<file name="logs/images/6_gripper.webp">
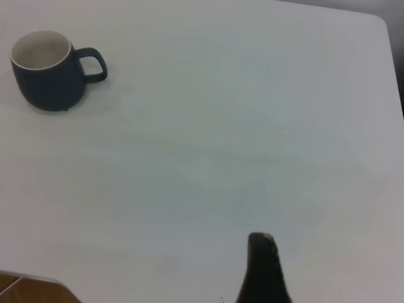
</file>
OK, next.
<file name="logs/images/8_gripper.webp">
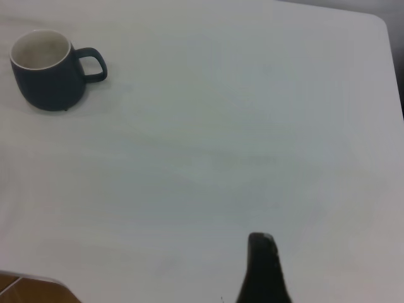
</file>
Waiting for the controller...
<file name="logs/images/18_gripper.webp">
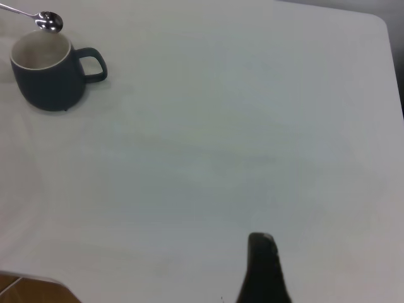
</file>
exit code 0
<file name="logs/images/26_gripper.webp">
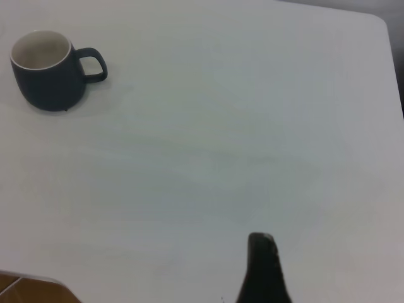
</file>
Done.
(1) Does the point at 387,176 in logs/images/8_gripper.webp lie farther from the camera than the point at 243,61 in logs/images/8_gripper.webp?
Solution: no
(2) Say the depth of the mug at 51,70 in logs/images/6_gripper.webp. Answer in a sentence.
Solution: I'd estimate 49.9 centimeters.
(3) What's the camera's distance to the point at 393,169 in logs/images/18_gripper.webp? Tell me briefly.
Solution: About 53.5 centimeters from the camera.
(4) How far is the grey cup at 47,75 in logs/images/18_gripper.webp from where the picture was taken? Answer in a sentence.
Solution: I'd estimate 50.2 centimeters.
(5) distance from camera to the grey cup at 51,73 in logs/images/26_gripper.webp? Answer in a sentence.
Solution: The depth is 50.2 centimeters.
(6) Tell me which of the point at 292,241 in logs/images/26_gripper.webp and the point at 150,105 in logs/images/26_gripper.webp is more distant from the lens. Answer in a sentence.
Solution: The point at 150,105 in logs/images/26_gripper.webp is deeper.
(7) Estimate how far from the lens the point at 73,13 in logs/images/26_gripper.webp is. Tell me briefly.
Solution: 67.5 centimeters from the camera.
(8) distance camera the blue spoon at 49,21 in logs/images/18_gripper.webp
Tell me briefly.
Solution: About 52.7 centimeters.
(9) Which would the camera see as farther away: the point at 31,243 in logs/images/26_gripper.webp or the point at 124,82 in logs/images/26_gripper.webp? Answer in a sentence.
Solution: I think the point at 124,82 in logs/images/26_gripper.webp.
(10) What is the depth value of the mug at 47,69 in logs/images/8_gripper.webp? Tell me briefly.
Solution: Roughly 49.6 centimeters.
